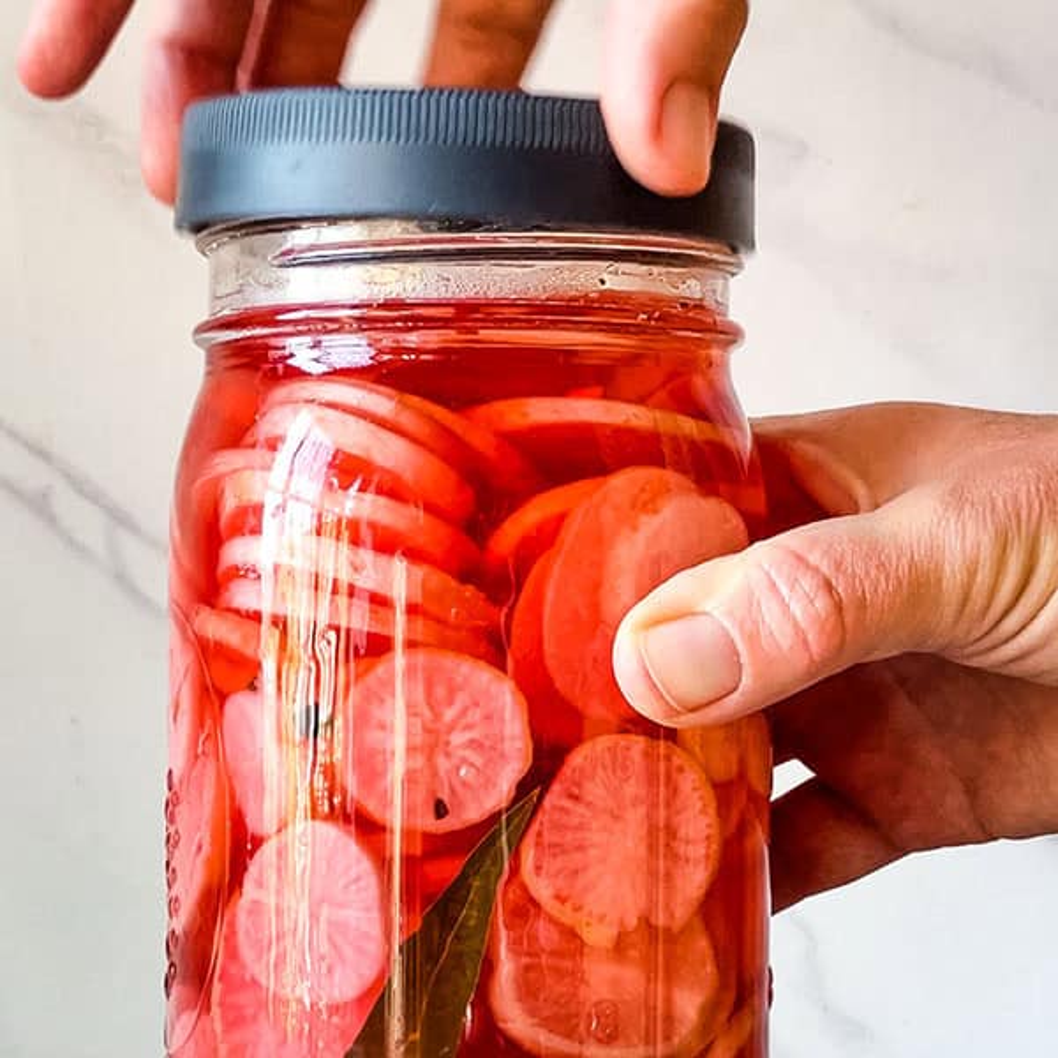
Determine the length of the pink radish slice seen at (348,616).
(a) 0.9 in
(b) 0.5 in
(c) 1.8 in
(c)
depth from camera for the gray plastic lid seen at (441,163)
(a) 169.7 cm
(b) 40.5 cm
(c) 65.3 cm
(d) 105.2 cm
(b)
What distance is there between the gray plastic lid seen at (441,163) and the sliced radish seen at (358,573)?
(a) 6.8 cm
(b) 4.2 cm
(a)
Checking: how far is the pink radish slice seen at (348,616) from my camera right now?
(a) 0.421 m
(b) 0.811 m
(a)
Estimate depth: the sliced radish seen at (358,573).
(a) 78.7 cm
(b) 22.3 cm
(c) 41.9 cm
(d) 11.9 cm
(c)
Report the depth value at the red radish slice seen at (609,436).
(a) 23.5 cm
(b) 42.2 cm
(b)
